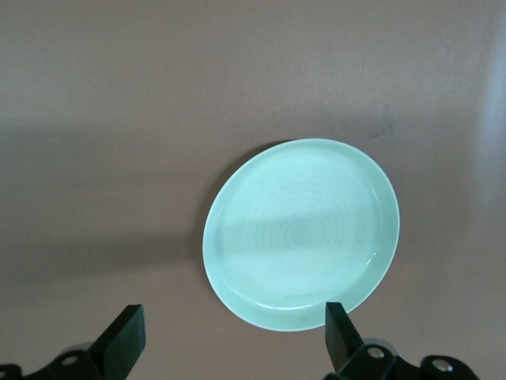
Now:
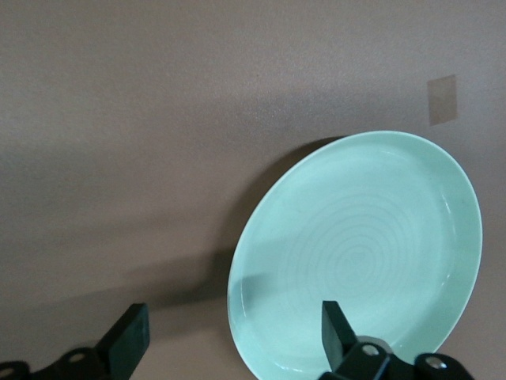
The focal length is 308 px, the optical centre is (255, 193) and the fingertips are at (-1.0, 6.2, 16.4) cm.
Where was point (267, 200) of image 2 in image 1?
[238, 176]
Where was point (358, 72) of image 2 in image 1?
[316, 96]
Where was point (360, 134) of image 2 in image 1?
[309, 139]
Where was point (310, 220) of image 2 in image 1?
[269, 195]
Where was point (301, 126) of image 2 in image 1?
[270, 128]
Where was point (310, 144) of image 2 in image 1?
[274, 142]
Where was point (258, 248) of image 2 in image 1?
[229, 210]
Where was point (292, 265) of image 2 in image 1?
[253, 227]
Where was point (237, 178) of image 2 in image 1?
[220, 158]
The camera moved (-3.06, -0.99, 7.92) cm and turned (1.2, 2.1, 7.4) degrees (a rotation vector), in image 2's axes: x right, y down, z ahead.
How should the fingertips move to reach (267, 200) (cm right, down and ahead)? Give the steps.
Same point in image 1: (238, 176)
Lens distortion: small
Corrected for the turn = (238, 176) rotated by (-1.2, -2.1, -7.4) degrees = (225, 185)
Parallax in x = 225 − 267 = -42 px
Pixels from centre = 225 − 255 = -30 px
Depth = (focal length × move right − pixels from centre × move ahead) / parallax = (308 × (-3.06) − (-30) × 7.92) / (-42) = (-942.48 − (-237.6)) / (-42) = -704.88 / (-42) = 16.8 cm
Right of the camera = (x − centre x) × depth / focal length = (267 − 255) × 16.8 / 308 = 0.7 cm
Down from the camera = (y − centre y) × depth / focal length = (200 − 193) × 16.8 / 308 = 0.4 cm
From the fingertips = (right, down, depth) − fingertips = (0.7, 0.4, 16.8) − (-1.0, 6.2, 16.4) = (1.7, -5.8, 0.4) cm
Is that point where the fingertips would close? no
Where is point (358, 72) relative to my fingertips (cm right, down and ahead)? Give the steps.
Same point in image 1: (316, 96)
Lens distortion: small
Corrected for the turn = (316, 96) rotated by (-1.2, -2.1, -7.4) degrees = (292, 97)
Parallax in x = 292 − 358 = -66 px
Pixels from centre = 292 − 255 = 37 px
Depth = (focal length × move right − pixels from centre × move ahead) / parallax = (308 × (-3.06) − 37 × 7.92) / (-66) = (-942.48 − 293.04) / (-66) = -1235.52 / (-66) = 18.7 cm
Right of the camera ≈ 6.4 cm
Down from the camera ≈ -7.5 cm
From the fingertips = (right, down, depth) − fingertips = (6.4, -7.5, 18.7) − (-1.0, 6.2, 16.4) = (7.4, -13.7, 2.3) cm
Is that point where the fingertips would close? no
